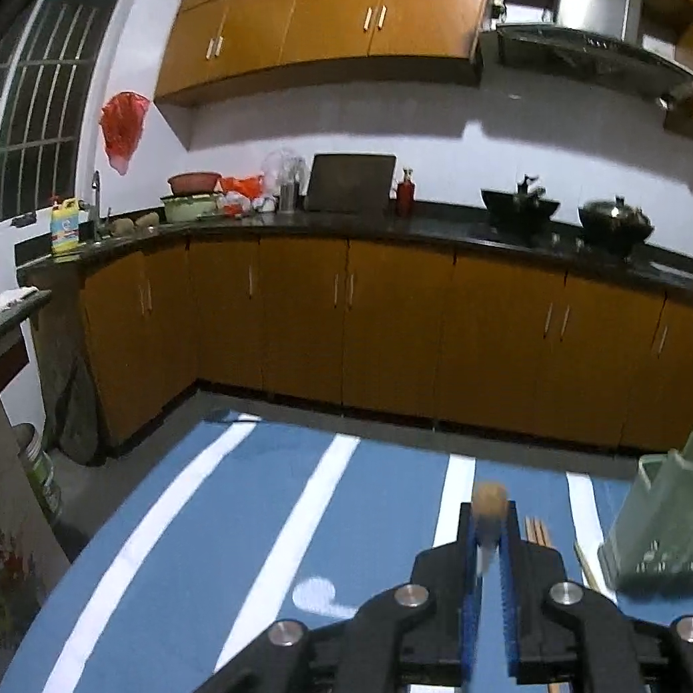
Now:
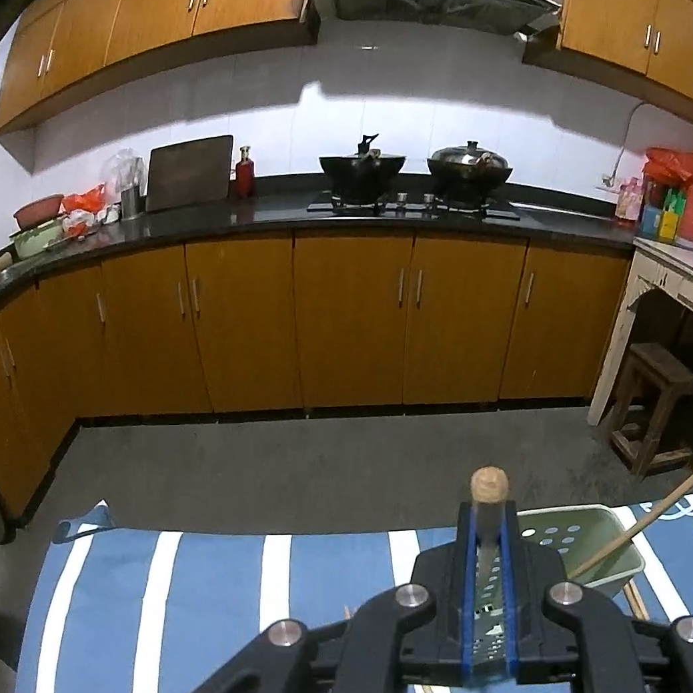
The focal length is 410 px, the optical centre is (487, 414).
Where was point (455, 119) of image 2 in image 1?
[603, 175]
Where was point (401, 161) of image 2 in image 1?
[555, 206]
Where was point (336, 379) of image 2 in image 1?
[470, 397]
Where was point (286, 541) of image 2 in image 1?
[471, 463]
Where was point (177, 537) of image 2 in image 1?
[354, 441]
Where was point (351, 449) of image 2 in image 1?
hidden
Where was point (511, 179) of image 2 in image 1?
[650, 239]
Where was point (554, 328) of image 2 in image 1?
[680, 383]
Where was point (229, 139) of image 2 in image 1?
[393, 159]
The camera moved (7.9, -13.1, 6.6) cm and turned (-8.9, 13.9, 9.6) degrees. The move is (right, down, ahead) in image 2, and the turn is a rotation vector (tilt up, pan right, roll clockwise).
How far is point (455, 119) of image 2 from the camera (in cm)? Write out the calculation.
Same point in image 1: (603, 175)
Lens distortion: too large to triangulate
Depth ≈ 138.7 cm
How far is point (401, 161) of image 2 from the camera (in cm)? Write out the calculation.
Same point in image 1: (555, 206)
Lens distortion: too large to triangulate
Depth ≈ 119.5 cm
